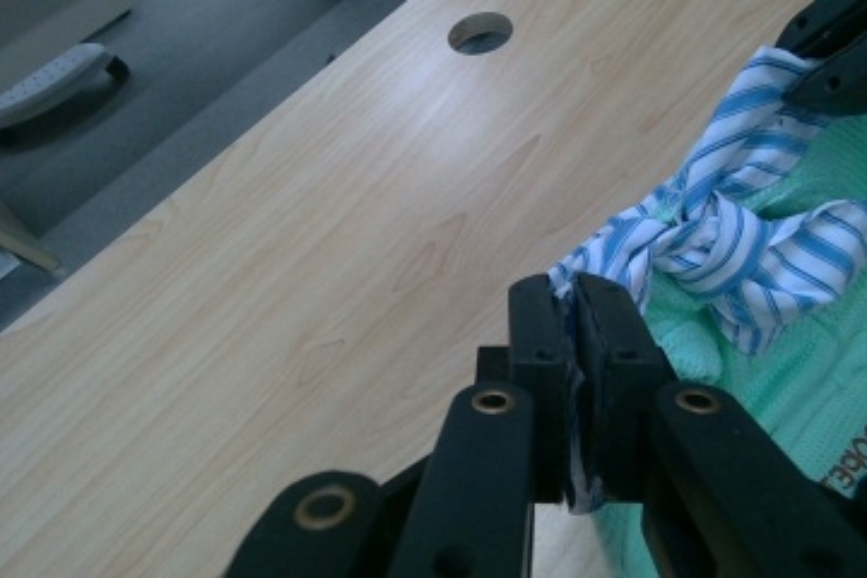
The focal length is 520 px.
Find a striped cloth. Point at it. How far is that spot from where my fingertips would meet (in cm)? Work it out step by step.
Where the fingertips would meet: pixel (553, 324), depth ≈ 11.4 cm
Striped cloth: pixel (762, 268), depth ≈ 11.9 cm
Ahead = object depth - fingertip depth = 11.9 - 11.4 = 0.5 cm
Right of the fingertips ≈ 4.8 cm
Down from the fingertips ≈ -1.2 cm
Distance = sqrt(ahead^2 + right^2 + down^2) = sqrt(0.5^2 + 4.8^2 + (-1.2)^2) = 5.0 cm
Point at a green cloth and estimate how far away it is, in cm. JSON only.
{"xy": [860, 367], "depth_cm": 22.1}
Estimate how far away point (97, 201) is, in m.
1.132
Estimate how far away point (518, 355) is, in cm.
7.9
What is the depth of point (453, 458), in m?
0.061
